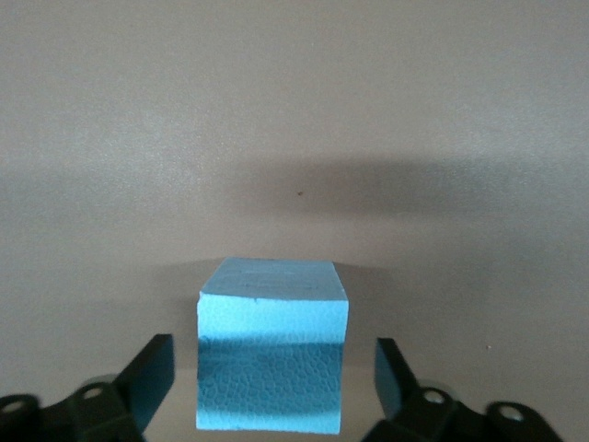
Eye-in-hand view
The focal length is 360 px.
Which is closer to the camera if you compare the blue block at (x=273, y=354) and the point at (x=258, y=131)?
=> blue block at (x=273, y=354)
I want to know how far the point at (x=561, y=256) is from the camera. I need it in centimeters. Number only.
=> 20.1
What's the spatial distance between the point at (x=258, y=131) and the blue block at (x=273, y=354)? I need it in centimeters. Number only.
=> 11.1
